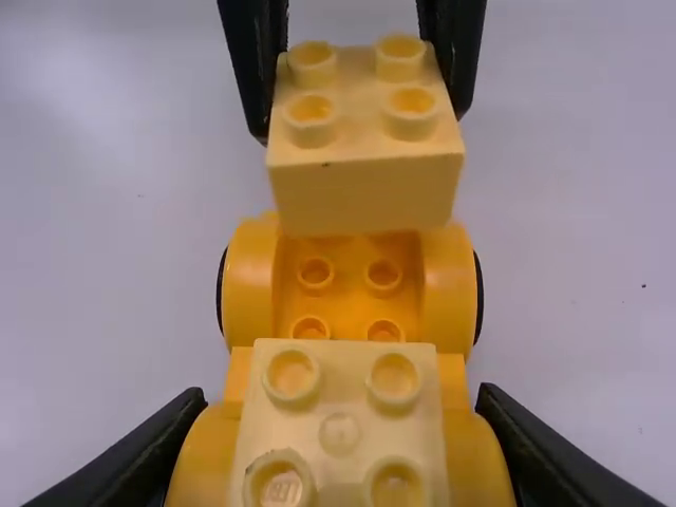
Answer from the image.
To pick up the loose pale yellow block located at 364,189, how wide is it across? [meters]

0.032 meters

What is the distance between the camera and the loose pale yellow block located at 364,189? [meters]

0.071 meters

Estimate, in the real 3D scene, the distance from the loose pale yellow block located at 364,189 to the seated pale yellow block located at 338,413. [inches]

1.5 inches

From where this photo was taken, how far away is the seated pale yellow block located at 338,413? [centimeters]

6.5 centimeters

